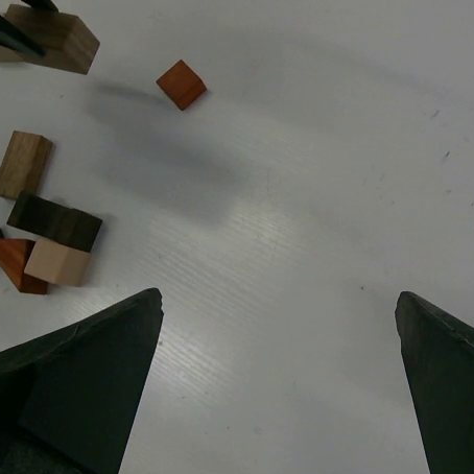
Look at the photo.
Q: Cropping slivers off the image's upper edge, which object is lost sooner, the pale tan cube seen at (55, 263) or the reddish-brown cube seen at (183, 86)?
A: The reddish-brown cube.
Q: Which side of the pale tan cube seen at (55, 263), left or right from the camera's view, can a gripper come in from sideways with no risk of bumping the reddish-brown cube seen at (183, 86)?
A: Left.
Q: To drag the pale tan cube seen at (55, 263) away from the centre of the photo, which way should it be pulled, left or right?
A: Left.
